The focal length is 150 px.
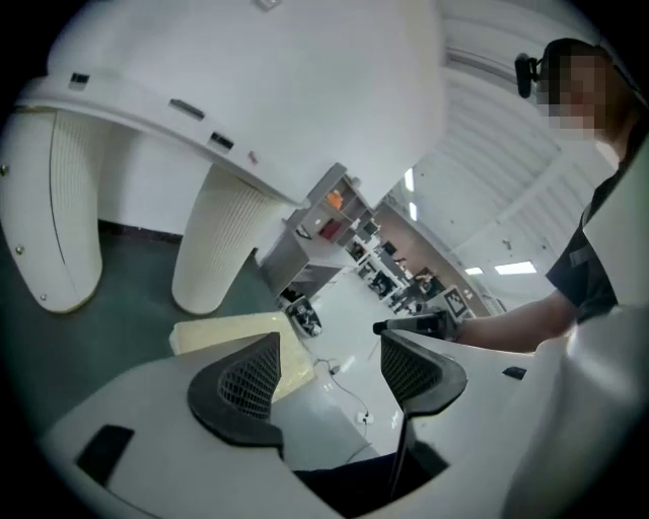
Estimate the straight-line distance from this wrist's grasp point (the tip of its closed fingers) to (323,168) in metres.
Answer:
1.190

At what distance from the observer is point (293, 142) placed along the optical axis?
76.2 centimetres

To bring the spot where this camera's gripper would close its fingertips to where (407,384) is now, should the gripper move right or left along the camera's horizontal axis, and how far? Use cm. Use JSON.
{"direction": "right", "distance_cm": 3.1}

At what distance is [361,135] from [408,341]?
136.6 cm

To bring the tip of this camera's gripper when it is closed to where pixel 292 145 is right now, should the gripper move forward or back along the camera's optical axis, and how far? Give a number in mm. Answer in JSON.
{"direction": "forward", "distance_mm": 666}

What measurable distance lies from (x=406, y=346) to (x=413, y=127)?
1961 millimetres

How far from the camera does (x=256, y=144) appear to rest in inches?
25.61

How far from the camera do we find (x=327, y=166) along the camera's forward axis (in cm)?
104.6

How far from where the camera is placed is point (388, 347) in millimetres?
79

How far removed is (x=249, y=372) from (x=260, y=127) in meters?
0.951

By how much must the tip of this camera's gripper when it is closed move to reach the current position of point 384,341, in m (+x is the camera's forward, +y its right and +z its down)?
(-0.027, 0.027, -0.004)

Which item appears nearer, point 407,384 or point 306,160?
point 407,384

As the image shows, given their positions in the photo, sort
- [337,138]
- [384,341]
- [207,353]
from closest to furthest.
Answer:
[207,353]
[384,341]
[337,138]

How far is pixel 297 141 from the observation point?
0.773 m

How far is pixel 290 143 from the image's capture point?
758 mm

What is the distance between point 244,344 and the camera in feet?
0.205

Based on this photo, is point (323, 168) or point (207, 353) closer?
point (207, 353)

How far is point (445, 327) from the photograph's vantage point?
0.720 ft

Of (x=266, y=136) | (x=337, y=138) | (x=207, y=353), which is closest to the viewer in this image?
(x=207, y=353)

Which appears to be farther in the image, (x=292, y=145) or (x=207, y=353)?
(x=292, y=145)

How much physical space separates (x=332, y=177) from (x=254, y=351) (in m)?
1.230

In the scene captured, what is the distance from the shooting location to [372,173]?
4.619 feet

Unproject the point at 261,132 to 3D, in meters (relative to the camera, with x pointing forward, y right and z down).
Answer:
(0.617, -0.341, -0.659)

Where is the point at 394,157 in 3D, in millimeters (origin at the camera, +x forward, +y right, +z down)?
(1383, 723, -1097)

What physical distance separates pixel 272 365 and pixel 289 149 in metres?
1.033

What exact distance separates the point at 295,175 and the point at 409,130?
1.296 meters

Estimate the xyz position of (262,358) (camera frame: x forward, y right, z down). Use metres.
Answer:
(0.063, -0.032, 0.048)
